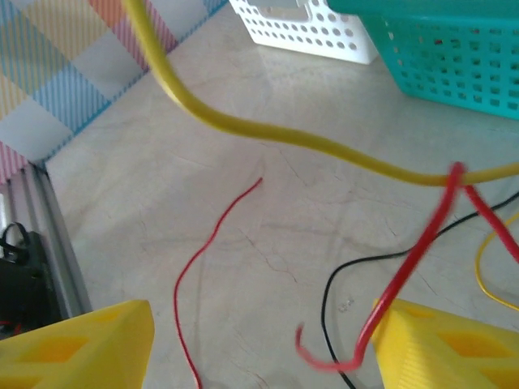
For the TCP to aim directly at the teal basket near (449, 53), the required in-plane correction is 11.8 centimeters right and 6.5 centimeters up.
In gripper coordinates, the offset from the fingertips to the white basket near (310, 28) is 5.5 centimeters right, 8.3 centimeters up and 30.5 centimeters forward.
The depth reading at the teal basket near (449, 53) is 19.6 centimeters.
